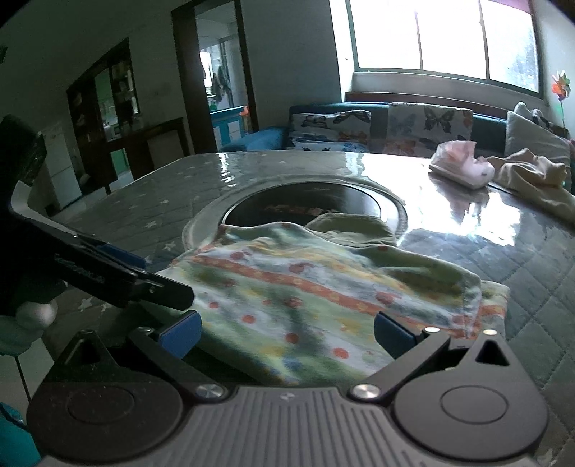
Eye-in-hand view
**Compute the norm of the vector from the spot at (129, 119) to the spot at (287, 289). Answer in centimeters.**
approx 358.0 centimeters

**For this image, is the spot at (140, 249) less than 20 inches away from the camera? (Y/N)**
Y

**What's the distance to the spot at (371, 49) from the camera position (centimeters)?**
204.8 centimeters or so.

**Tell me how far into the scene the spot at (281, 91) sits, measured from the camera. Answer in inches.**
Approximately 77.6 inches.

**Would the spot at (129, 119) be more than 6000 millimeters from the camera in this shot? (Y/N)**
N

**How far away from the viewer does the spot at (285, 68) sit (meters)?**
It's about 1.845 meters away.

